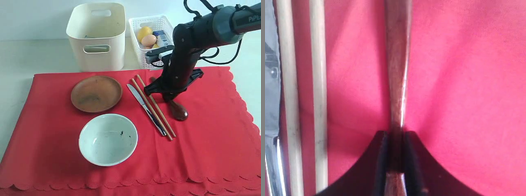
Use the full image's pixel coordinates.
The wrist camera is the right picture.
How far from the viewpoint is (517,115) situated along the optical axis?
0.120m

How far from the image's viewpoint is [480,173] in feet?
0.414

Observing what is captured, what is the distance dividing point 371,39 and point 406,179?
7.7cm

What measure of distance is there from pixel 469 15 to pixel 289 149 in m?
0.129

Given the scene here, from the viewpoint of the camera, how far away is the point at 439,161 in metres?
0.124

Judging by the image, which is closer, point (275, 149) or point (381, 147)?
point (381, 147)

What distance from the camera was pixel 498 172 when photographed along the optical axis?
126mm

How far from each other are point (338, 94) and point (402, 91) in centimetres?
3.8

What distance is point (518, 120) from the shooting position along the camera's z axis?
0.120 m

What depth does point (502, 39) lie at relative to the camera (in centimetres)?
11.1

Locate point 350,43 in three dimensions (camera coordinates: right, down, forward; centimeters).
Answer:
(-2.5, -2.6, 11.3)

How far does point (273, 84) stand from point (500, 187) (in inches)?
5.96

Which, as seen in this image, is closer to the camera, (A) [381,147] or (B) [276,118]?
(A) [381,147]

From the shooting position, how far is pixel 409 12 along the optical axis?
106 millimetres

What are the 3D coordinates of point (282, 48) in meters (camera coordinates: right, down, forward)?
(-0.062, -0.023, 0.112)

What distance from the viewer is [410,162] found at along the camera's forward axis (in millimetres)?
90

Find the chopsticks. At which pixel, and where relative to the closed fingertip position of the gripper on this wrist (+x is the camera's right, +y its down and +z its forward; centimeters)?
(318,82), offset (-4.4, -3.8, -0.6)

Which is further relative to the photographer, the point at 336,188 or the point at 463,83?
the point at 463,83
